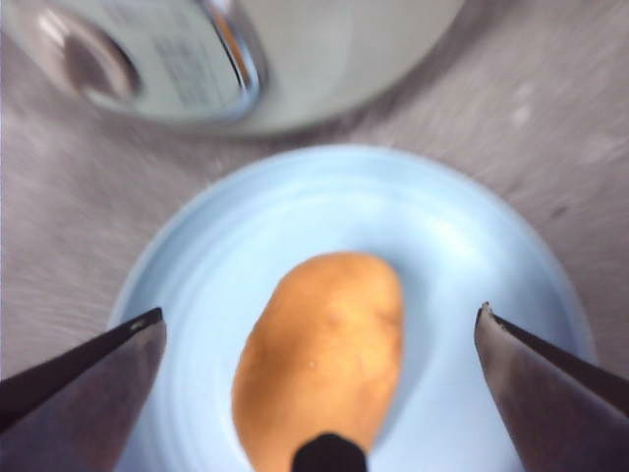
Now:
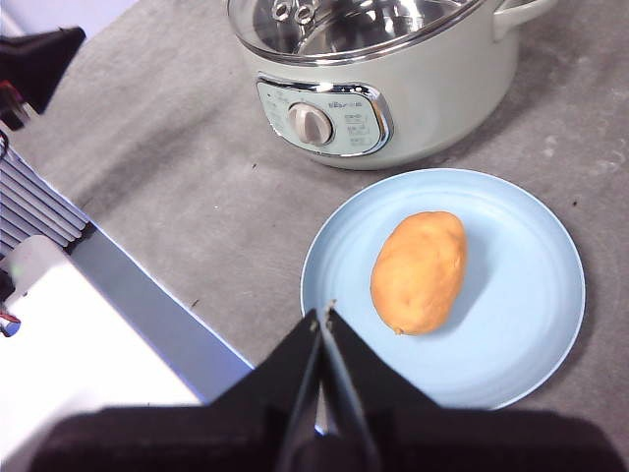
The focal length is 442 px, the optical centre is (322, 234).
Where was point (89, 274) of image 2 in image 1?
out of view
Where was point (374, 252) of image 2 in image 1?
[243, 299]
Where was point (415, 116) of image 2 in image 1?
[310, 51]
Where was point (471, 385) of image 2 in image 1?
out of view
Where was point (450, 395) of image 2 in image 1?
out of view
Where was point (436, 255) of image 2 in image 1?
[358, 372]
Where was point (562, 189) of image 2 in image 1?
[541, 185]
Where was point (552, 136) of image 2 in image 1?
[527, 84]
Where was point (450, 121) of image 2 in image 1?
[375, 60]
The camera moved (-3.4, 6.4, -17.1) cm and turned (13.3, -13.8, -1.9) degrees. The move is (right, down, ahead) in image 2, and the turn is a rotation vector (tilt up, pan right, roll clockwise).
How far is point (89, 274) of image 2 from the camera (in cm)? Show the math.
Same point in image 1: out of view, so can't triangulate
Depth ≈ 47.8 cm
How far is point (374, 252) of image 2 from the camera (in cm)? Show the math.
Same point in image 1: (243, 299)
Lens distortion: small
With the camera's turn undone = (243, 299) rotated by (-13.3, 13.8, 1.9) degrees = (345, 407)
Parallax in y = 407 - 252 = 155 px
Pixels from centre = 407 - 234 = 173 px
Depth = (focal length * move down - pixels from centre * move ahead) / parallax = (442 * 6.4 - 173 * (-17.1)) / 155 = (2828.8 - (-2958.3)) / 155 = 5787.1 / 155 = 37.3 cm
